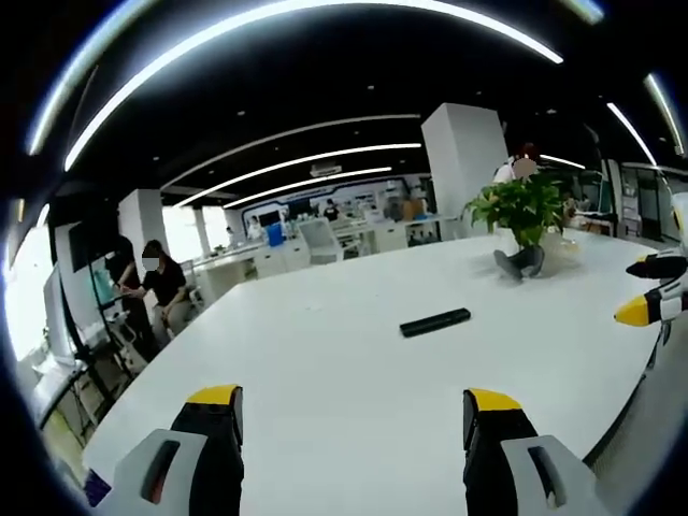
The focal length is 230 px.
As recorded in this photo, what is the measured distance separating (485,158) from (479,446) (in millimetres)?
3483

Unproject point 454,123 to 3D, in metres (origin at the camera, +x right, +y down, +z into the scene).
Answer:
(1.351, -2.084, 2.386)

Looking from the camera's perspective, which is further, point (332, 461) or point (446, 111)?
point (446, 111)

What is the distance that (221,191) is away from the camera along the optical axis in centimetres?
419.1

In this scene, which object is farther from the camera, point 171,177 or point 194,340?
point 171,177

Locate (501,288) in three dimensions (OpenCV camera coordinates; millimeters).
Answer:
(377, 34, 501)

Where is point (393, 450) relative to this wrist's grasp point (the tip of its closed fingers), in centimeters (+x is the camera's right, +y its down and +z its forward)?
(4.4, 14.0, 6.6)

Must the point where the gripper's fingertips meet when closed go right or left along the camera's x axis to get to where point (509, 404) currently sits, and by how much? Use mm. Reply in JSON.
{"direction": "right", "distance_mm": 72}

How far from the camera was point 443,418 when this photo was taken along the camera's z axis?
21.7 cm

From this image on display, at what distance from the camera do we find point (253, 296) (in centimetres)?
87.3

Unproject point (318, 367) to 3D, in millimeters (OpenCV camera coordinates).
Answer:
(-64, 160, 371)

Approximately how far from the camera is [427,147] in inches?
128.26

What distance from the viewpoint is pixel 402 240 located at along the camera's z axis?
2795mm

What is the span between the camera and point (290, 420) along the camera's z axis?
255 millimetres

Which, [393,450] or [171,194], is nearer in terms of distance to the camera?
[393,450]

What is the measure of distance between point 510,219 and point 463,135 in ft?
9.03

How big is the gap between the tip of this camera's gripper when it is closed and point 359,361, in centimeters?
26.3

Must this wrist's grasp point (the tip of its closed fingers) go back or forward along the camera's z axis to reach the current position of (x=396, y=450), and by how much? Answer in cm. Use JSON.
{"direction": "forward", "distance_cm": 6.6}

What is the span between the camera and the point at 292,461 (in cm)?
18.9

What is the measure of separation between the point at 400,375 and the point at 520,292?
1.255 ft

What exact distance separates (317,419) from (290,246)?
2682mm

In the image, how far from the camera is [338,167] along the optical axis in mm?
4466

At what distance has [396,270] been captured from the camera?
2.779ft

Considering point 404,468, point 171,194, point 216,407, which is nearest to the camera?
point 216,407

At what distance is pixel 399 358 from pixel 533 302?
1.114 feet

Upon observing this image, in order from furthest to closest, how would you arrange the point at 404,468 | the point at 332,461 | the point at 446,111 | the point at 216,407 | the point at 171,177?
the point at 171,177
the point at 446,111
the point at 332,461
the point at 404,468
the point at 216,407

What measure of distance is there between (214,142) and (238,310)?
3.06 metres
